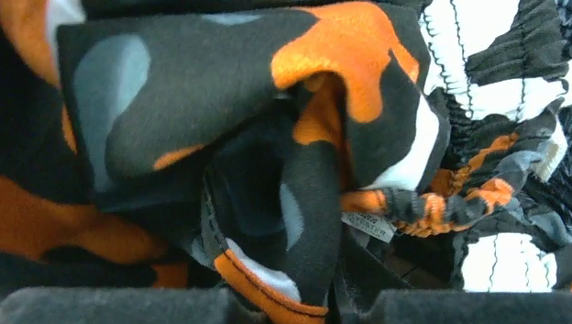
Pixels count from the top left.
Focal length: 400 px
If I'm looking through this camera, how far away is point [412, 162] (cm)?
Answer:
Depth: 10.4cm.
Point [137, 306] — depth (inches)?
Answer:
1.4in from the camera.
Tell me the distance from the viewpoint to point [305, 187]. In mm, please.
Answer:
The camera is 86mm from point [305, 187].
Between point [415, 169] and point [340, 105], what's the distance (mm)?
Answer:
roughly 31mm
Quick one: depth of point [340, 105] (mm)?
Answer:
Looks like 91mm.
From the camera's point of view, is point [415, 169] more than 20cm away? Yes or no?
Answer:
no
